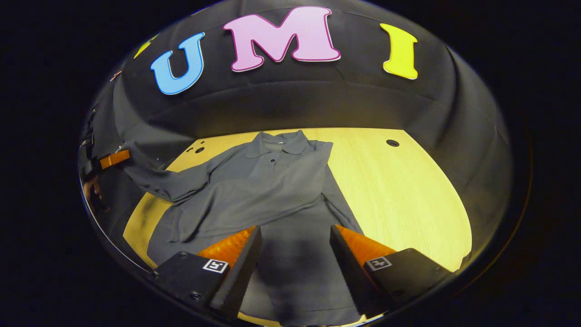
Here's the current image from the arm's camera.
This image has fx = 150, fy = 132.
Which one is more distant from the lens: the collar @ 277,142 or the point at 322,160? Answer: the collar @ 277,142
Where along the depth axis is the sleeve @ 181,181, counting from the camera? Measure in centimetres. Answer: roughly 39.5 centimetres
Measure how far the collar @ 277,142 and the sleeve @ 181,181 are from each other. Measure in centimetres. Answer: roughly 38.4 centimetres
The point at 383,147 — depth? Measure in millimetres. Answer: roughly 431 millimetres
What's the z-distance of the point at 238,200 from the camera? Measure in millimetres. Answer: roughly 314 millimetres
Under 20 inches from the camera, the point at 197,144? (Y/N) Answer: N
